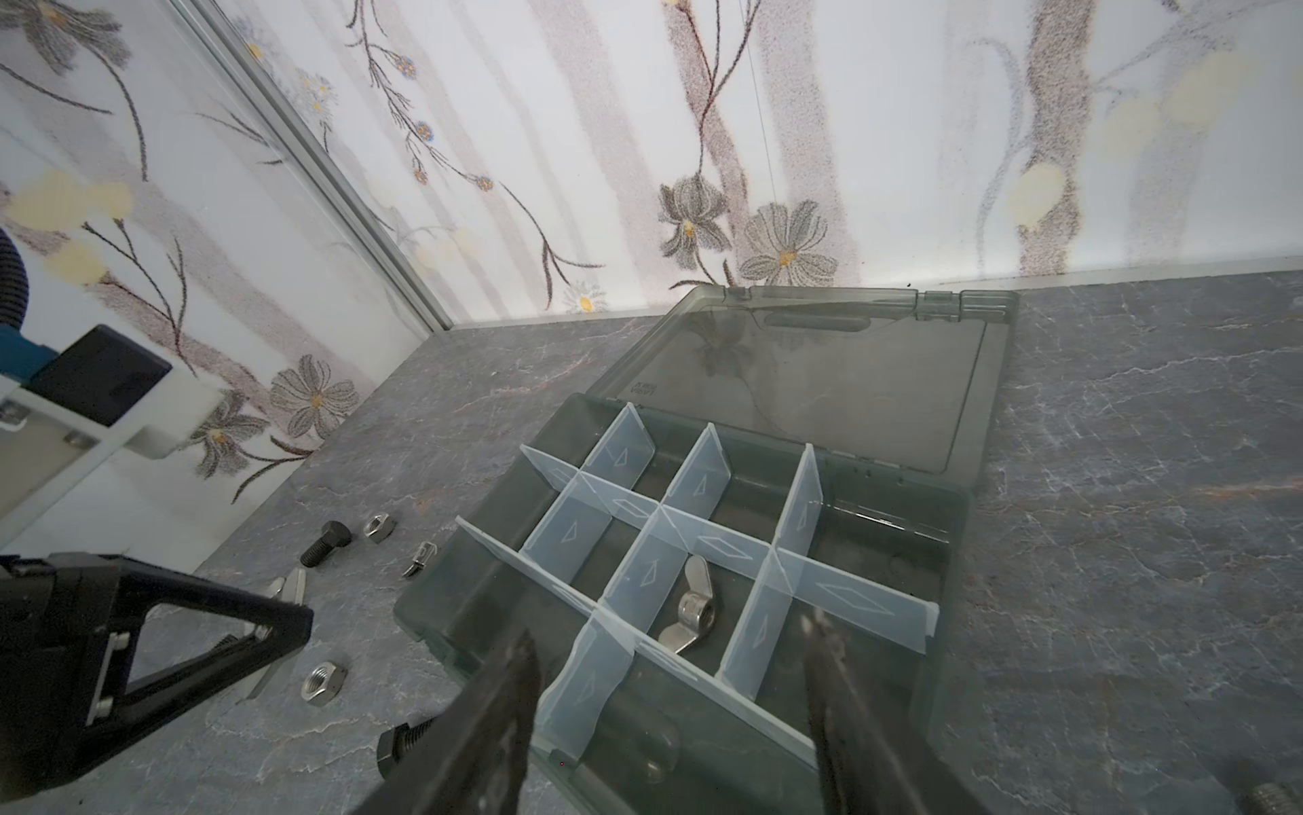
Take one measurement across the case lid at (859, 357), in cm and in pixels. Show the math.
Physical size ≈ 30.0 cm
Endpoints: (671, 311), (996, 391)
Size in pixels = √((996 - 671)² + (391 - 311)²) = 335 px
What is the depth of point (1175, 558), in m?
0.217
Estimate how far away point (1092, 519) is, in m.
0.240
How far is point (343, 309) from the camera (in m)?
0.677
